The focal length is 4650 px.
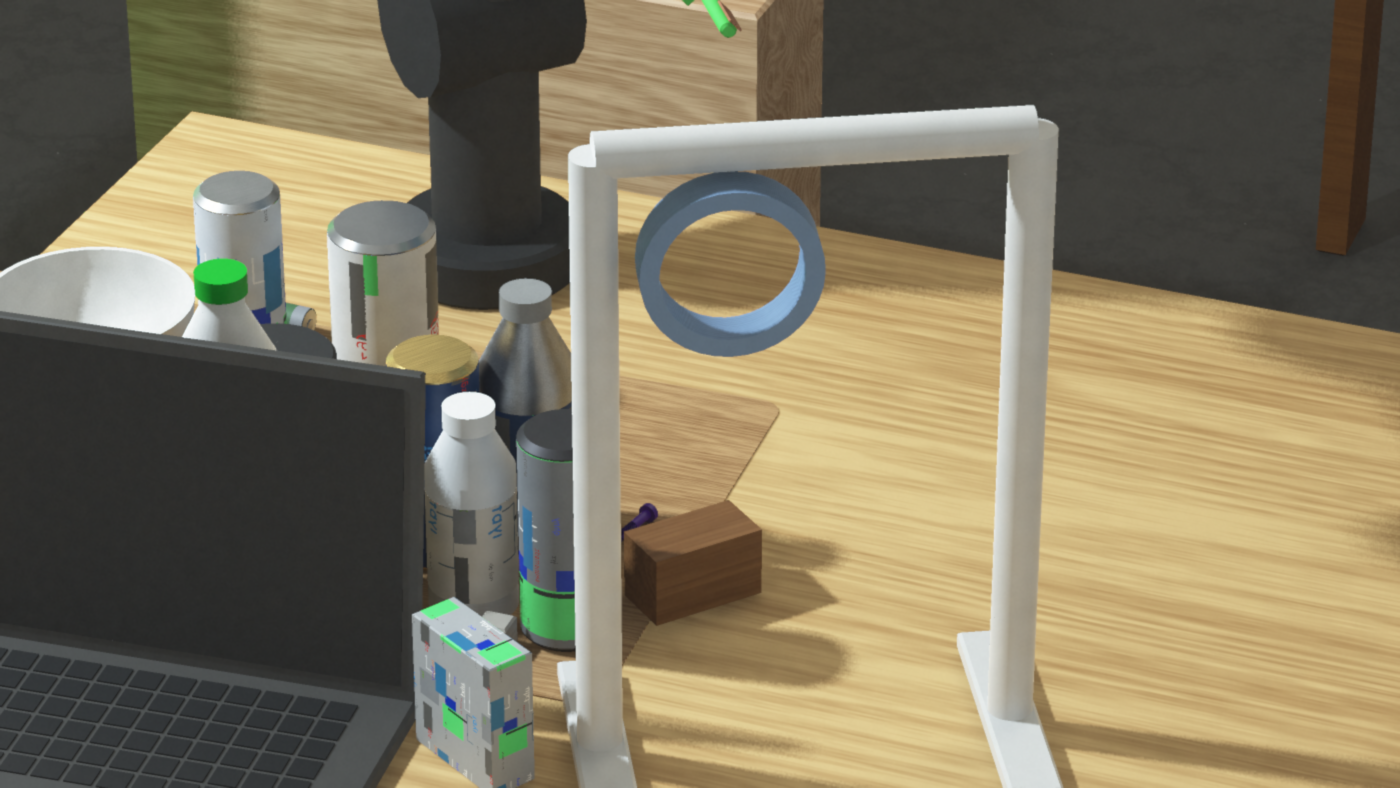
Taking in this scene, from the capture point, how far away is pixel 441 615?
2.526m

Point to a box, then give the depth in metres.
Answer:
[473, 695], 2.503 metres

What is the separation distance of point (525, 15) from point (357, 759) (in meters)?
0.579

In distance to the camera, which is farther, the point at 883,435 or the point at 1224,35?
the point at 1224,35

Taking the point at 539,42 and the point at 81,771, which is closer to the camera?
the point at 81,771

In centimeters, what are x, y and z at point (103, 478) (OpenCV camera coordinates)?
(-33.1, 4.7, 258.1)

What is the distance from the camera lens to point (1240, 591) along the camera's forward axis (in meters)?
2.702

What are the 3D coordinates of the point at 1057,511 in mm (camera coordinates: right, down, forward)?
(213, 70, 2777)

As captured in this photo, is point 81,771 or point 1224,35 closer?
point 81,771

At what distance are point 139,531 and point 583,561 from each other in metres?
0.273

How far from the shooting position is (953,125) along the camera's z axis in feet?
7.795

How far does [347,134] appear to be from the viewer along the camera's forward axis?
4323 millimetres

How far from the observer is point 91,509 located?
101.98 inches

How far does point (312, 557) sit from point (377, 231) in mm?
319

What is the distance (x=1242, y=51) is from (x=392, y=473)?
3.032 meters

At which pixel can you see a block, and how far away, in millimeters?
(692, 562), 2660 millimeters

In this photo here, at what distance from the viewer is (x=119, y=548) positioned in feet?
8.513

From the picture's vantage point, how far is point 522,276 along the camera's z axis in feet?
9.766

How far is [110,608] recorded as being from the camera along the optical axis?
2611mm
